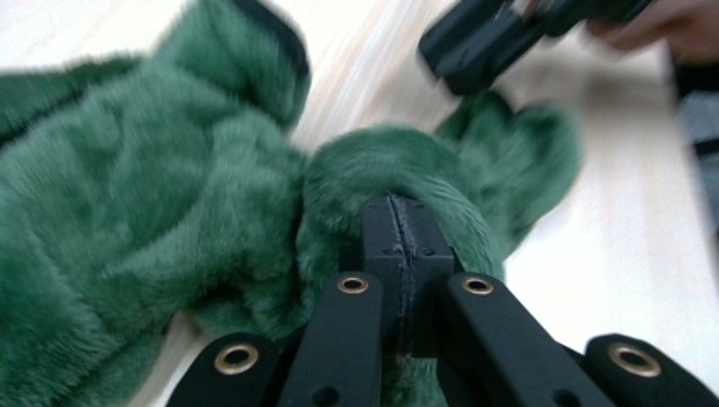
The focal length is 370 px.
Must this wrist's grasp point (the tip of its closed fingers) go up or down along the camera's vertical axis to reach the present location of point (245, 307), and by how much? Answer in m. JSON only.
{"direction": "down", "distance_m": 0.025}

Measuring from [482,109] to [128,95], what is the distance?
0.486 ft

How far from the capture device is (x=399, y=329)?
7.9cm

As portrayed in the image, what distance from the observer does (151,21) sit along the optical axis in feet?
0.766

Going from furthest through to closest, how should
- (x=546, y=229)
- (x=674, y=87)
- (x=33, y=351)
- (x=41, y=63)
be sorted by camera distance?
(x=674, y=87), (x=41, y=63), (x=546, y=229), (x=33, y=351)

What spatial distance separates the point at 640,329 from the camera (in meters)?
0.149

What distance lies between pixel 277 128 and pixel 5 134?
0.308 feet

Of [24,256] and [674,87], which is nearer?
[24,256]

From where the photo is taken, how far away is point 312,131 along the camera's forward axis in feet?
0.632

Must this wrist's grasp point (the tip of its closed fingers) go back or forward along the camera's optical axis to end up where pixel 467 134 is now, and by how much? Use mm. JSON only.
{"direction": "forward", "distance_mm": 57}

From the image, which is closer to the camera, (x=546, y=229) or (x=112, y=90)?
(x=112, y=90)

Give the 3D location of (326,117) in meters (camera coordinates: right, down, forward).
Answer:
(-0.018, -0.047, 0.200)

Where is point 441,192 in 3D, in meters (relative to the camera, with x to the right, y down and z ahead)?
(0.022, -0.003, 0.100)

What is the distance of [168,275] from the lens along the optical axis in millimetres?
104

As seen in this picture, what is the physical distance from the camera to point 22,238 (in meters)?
0.097

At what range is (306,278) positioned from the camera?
0.317 ft

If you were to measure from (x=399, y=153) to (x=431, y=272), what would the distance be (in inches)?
1.59

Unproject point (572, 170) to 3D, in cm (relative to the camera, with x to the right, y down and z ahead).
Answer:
(9.3, -1.5, 16.0)

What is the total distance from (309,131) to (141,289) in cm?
11.4

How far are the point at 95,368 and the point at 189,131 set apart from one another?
7.4 cm

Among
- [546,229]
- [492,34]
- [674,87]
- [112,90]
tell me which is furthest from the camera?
[674,87]

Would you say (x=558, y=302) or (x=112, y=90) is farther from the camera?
(x=558, y=302)

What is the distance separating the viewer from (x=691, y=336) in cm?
15.0

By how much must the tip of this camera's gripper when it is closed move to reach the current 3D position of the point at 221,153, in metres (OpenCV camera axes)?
(-0.054, -0.024, 0.006)

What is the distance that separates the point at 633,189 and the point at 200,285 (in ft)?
0.700

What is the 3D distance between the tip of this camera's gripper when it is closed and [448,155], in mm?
31

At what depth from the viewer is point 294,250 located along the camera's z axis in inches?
3.84
